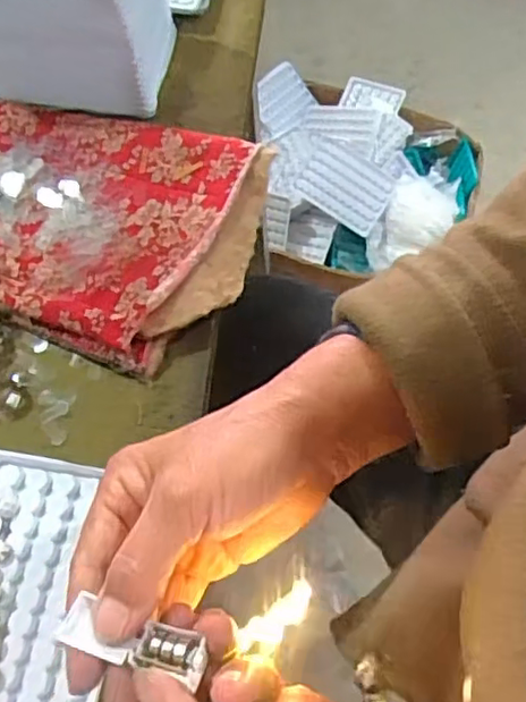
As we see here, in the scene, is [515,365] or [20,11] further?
[20,11]

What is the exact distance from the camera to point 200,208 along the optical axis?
43.6 centimetres

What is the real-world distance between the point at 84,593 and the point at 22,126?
33.8cm

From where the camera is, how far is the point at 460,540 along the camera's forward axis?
0.394m

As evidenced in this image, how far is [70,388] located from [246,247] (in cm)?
13.7

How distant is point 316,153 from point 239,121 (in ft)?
1.620

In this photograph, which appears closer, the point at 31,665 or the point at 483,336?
the point at 483,336

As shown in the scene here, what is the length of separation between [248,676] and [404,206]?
775 millimetres

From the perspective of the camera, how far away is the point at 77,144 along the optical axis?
0.464m

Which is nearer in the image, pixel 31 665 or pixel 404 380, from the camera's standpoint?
pixel 404 380

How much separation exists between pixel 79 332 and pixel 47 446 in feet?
0.223

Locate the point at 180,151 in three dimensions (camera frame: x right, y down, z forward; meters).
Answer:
(-0.055, -0.134, 0.455)

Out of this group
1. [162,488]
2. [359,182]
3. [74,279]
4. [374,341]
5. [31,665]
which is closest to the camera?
[162,488]

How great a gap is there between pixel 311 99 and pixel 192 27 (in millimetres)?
526

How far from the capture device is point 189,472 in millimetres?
268

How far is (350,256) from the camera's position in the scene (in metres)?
0.968

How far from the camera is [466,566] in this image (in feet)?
1.234

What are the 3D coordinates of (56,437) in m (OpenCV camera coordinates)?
(-0.118, 0.049, 0.391)

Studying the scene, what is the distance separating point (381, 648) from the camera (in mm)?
391

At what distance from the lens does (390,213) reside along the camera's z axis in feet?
3.084

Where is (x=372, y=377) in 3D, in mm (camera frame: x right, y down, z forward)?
(47, 11, 292)

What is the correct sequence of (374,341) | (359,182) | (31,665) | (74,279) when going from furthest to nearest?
(359,182) → (74,279) → (31,665) → (374,341)

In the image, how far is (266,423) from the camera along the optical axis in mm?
278
